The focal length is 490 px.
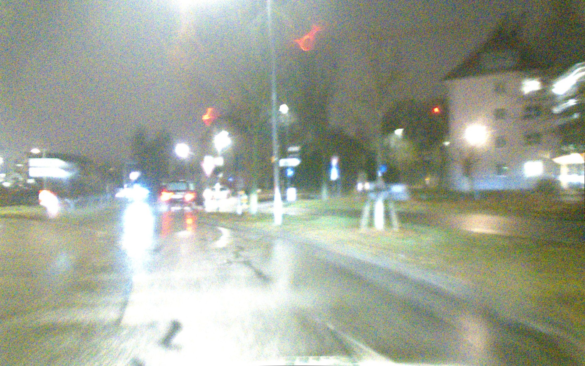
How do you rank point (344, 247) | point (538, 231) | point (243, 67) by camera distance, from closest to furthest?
point (344, 247)
point (538, 231)
point (243, 67)

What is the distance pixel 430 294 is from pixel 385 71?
8579 millimetres

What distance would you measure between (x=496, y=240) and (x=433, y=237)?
63.1 inches

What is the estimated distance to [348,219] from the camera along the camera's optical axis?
19440 mm

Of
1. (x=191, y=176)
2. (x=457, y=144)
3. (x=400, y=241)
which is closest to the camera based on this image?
(x=400, y=241)

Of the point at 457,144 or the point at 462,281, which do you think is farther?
the point at 457,144

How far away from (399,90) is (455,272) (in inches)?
278

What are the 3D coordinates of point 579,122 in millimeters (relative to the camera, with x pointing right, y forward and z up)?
(10390, 18074, 2019)

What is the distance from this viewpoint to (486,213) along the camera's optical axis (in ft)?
63.2

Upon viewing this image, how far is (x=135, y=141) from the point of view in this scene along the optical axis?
176ft

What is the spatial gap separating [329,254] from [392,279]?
9.86 feet

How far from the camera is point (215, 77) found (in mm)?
21484

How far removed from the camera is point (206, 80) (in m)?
21.0

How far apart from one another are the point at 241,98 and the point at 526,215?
11472mm

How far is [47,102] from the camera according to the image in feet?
91.4

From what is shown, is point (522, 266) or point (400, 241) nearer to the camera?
point (522, 266)

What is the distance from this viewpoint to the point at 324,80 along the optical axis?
33.9m

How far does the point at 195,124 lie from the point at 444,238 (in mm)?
17765

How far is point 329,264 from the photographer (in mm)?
9540

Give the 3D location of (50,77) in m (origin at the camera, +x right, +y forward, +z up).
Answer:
(-13.92, 27.78, 5.52)

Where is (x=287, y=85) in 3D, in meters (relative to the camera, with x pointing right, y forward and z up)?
(-0.50, 24.12, 4.40)

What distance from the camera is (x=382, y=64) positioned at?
13953mm

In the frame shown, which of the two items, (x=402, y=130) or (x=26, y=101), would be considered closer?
(x=402, y=130)
